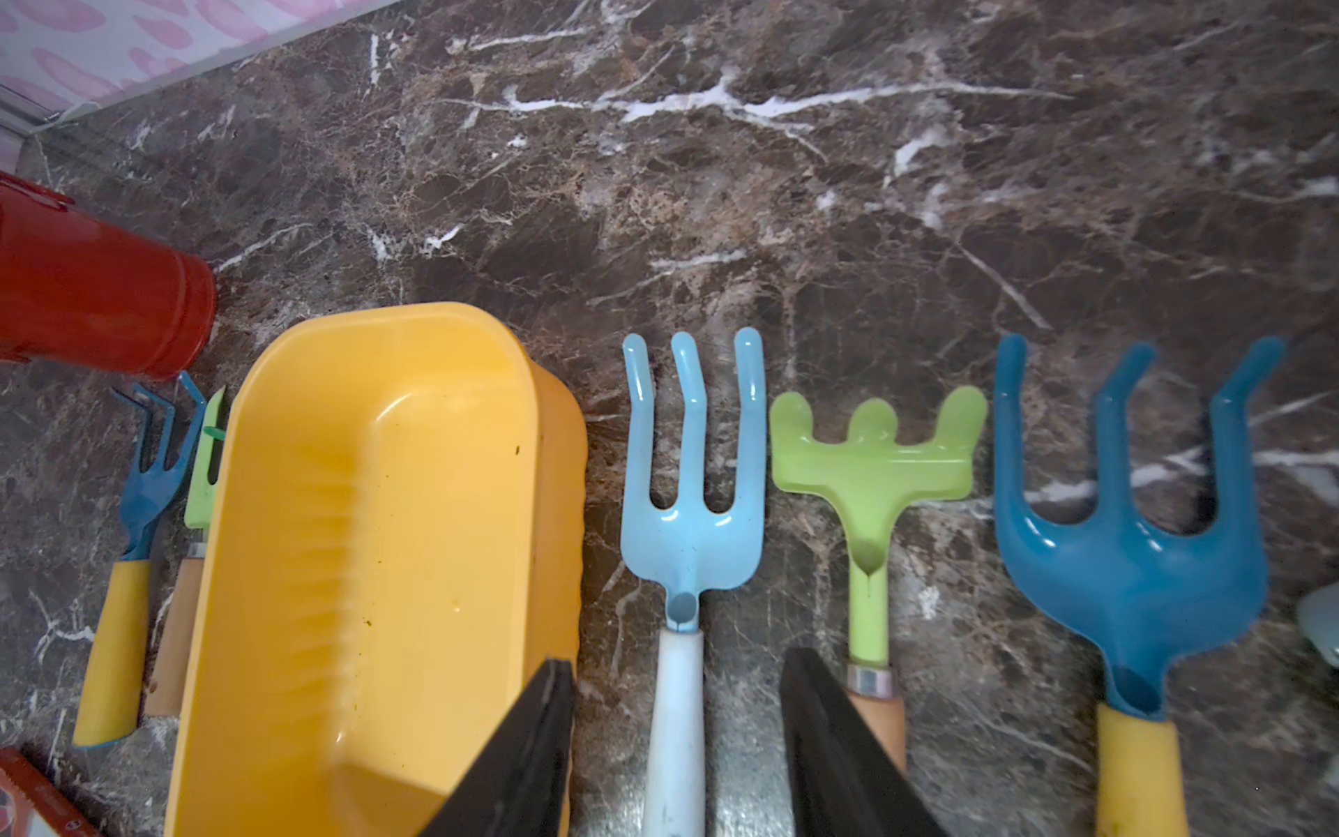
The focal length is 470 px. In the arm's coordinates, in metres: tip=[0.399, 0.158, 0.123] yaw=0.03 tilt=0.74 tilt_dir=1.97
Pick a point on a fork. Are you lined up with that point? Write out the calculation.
Fork: pixel (694, 550)
Spot straight below the gripper: (748, 608)
Gap right in the picture ≈ -0.020 m
Gap up in the picture ≈ 0.022 m
Picture right, in the arm's axes = (cos(yaw), sin(yaw)) = (cos(0.03), sin(0.03)) = (1.000, 0.030)
Picture up, in the arm's axes = (-sin(yaw), cos(yaw)) = (-0.030, 1.000)
Move = gap right × picture right + gap up × picture up = -0.020 × (1.000, 0.030) + 0.022 × (-0.030, 1.000) = (-0.021, 0.021) m
New position = tip + move = (0.399, 0.158) + (-0.021, 0.021) = (0.378, 0.179) m
Distance to move = √((-0.021)² + 0.021²) = 0.030 m
Lined up (within 0.02 m)? 0.030 ≥ 0.02, so no
